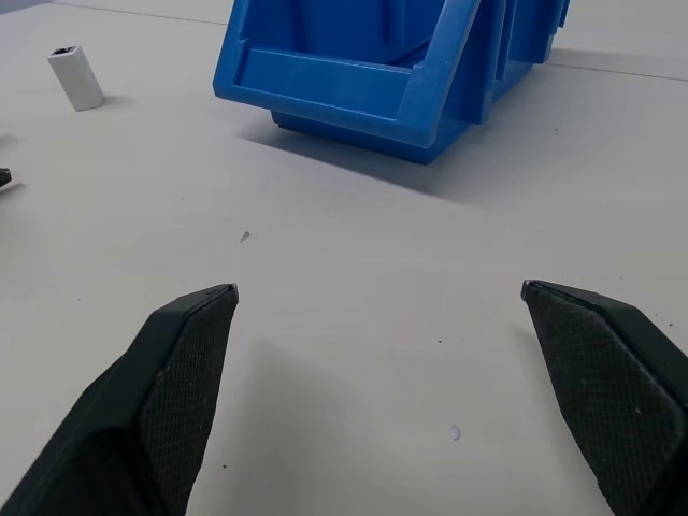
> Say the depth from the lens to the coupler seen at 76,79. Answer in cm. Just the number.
26.0
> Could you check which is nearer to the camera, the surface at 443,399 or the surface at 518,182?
surface at 443,399
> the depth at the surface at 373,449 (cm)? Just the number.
10.1
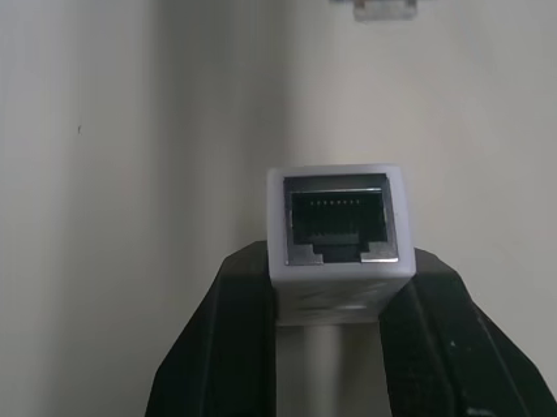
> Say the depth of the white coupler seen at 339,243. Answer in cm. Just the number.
7.6
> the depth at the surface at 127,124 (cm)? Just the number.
11.3
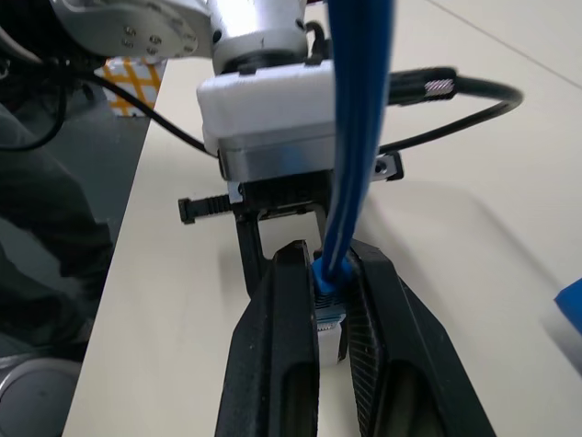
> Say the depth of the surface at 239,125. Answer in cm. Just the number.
9.7
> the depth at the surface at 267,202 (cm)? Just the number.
15.3
